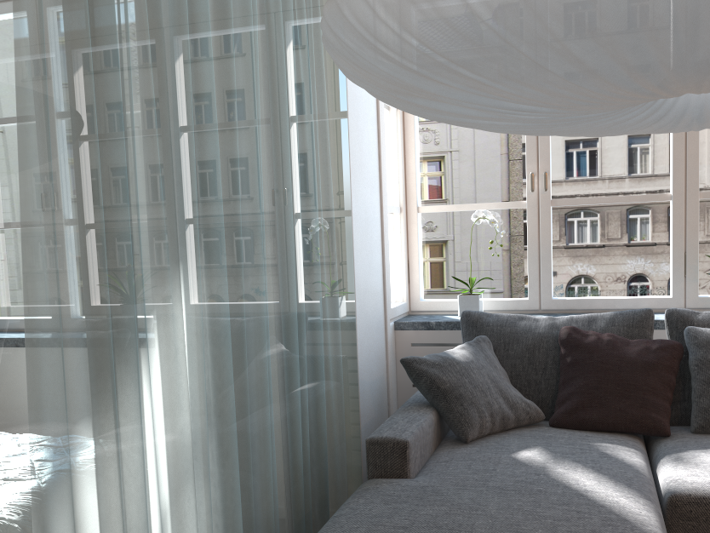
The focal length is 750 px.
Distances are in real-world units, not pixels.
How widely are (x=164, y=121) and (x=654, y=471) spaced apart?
6.75ft

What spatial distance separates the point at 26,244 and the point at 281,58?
134cm

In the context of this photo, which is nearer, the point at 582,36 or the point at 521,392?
the point at 582,36

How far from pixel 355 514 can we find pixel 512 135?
5950cm

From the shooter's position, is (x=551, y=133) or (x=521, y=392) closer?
(x=551, y=133)

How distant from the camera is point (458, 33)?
1.12 m

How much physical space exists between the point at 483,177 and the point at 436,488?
195 feet

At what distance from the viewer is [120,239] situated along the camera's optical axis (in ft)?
5.24

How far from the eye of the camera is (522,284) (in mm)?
59038

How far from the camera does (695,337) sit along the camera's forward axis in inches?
117

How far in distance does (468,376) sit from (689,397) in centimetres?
90

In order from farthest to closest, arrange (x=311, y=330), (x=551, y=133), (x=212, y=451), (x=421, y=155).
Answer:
(x=421, y=155), (x=311, y=330), (x=212, y=451), (x=551, y=133)

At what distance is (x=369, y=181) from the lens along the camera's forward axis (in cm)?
341

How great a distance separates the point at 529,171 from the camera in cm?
384

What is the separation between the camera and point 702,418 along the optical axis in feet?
9.24

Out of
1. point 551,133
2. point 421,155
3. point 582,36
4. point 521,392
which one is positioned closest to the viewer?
point 582,36

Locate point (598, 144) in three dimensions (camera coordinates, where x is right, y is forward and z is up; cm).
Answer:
(1831, 5704, 913)

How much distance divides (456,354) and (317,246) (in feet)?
2.57

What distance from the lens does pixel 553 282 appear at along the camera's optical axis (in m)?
58.8

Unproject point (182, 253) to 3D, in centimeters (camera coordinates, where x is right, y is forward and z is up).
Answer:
(-42, 184, 3)

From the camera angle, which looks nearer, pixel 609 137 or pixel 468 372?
pixel 468 372

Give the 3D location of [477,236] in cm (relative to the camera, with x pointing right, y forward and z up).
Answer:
(985, 6085, 241)

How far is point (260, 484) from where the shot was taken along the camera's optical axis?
220 cm
